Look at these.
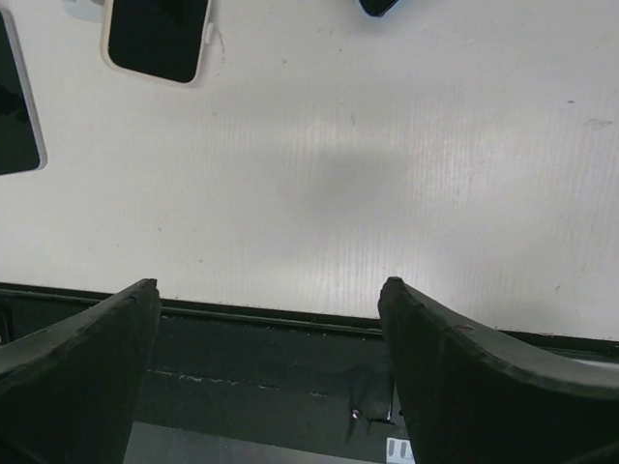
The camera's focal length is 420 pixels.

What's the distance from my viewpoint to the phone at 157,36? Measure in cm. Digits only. 29.7
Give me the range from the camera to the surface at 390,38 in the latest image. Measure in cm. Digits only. 32.2
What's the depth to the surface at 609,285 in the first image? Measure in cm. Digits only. 34.0
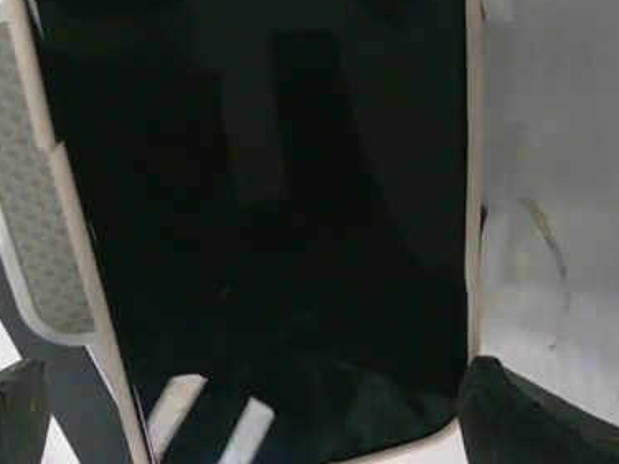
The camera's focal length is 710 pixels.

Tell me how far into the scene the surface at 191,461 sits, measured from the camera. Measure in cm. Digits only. 14.0
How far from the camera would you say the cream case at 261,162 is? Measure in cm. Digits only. 12.4
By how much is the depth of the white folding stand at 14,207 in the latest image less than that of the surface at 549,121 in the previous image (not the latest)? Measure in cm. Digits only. 19.4
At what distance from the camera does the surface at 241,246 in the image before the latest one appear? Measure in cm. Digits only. 37.4
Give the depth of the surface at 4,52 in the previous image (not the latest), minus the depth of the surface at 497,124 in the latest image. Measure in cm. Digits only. 20.7
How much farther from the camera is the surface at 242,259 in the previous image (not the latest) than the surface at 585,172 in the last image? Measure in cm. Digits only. 23.6
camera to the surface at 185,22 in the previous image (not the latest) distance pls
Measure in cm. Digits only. 30.9
